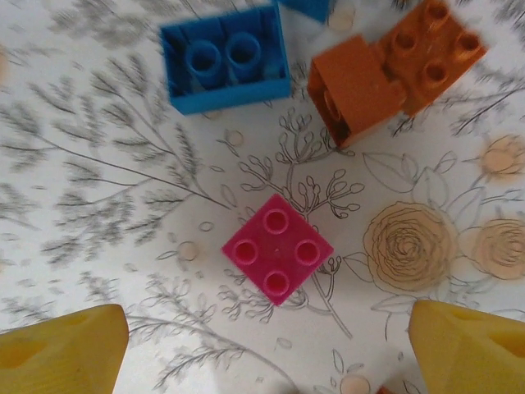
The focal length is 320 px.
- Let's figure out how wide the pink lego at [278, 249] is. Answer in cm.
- 3 cm
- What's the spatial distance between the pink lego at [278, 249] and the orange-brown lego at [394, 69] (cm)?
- 8 cm
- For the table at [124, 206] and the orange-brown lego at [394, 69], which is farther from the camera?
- the table
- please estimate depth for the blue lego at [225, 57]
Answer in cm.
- 13 cm
